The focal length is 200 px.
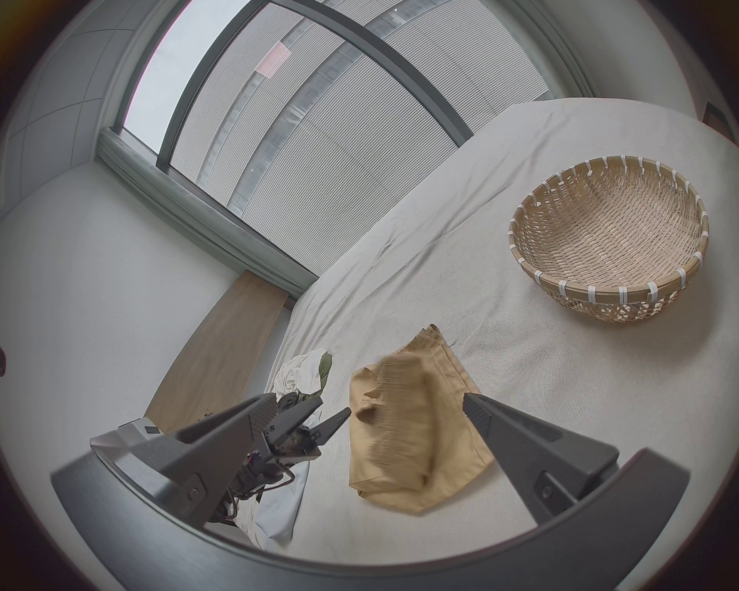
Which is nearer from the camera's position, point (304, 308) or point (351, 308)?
point (351, 308)

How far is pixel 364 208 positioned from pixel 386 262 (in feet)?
2.333

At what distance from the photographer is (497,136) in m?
0.584

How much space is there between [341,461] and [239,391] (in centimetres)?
83.3

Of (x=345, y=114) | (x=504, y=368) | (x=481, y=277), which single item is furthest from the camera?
(x=345, y=114)

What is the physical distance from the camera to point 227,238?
3.818ft

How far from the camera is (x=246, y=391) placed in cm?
91.3

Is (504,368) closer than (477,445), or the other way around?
(477,445)

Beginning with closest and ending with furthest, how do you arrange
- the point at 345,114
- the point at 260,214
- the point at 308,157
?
the point at 345,114 < the point at 308,157 < the point at 260,214

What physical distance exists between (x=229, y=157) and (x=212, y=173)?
0.616ft

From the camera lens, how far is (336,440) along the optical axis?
14.82 inches

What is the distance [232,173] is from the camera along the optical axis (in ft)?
3.495

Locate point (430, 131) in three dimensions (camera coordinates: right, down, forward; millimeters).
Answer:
(357, -962, 933)

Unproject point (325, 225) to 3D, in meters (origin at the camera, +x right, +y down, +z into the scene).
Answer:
(-0.299, -0.480, 1.301)

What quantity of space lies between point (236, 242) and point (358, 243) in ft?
2.797

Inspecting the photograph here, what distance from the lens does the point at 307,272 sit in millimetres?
1431

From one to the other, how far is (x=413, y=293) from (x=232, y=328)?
1.111 metres

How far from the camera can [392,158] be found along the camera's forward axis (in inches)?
40.93

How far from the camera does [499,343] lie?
24.4cm

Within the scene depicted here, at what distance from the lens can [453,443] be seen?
19.8cm

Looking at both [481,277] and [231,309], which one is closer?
[481,277]

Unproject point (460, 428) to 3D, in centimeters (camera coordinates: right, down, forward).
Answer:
(11.3, 16.3, 20.5)

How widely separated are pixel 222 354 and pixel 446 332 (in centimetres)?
113.3
